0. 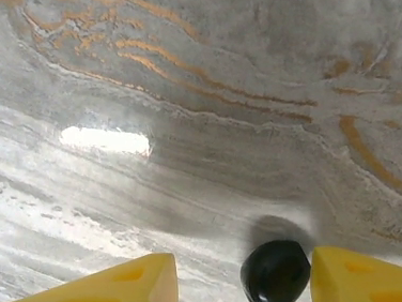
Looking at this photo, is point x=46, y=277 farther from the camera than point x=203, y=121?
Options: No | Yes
Yes

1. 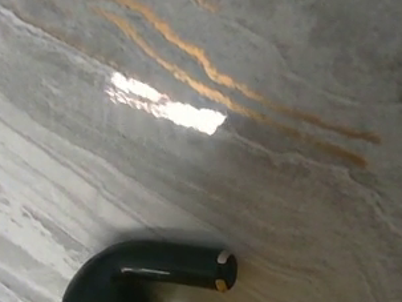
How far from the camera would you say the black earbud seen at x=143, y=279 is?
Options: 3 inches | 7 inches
3 inches

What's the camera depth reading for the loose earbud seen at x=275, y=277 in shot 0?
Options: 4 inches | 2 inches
4 inches

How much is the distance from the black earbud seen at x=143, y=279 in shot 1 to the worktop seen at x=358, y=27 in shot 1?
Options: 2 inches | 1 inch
2 inches

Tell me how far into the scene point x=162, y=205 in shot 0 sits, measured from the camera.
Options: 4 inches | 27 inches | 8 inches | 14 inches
4 inches

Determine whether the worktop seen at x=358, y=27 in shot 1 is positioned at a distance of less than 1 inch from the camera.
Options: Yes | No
No

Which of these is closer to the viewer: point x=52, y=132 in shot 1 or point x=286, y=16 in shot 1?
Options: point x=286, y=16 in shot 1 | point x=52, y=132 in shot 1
point x=286, y=16 in shot 1

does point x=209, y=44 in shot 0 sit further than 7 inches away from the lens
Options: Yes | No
No

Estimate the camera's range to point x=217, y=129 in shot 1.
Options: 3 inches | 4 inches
3 inches

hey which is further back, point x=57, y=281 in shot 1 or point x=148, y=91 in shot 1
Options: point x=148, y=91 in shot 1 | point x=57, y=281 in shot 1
point x=57, y=281 in shot 1

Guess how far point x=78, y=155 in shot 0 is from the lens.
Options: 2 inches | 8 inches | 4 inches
4 inches

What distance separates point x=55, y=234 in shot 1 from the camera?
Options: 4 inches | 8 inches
4 inches

